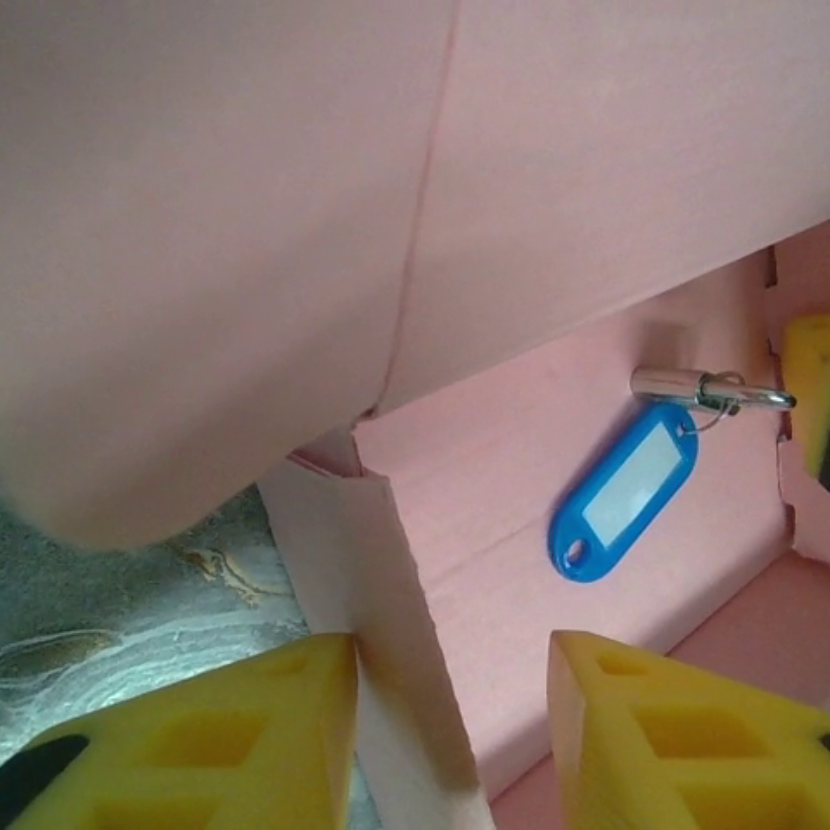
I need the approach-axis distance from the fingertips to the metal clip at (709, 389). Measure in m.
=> Around 0.065m.
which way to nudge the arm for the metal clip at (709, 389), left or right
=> Right.
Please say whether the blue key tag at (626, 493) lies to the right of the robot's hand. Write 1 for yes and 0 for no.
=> 1
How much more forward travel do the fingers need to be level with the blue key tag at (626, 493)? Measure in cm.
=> Around 6.4cm.
